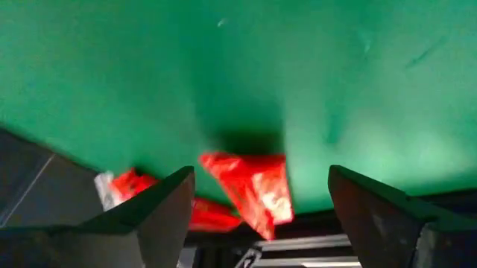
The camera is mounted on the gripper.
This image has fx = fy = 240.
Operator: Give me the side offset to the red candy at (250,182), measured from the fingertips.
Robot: left by 7mm
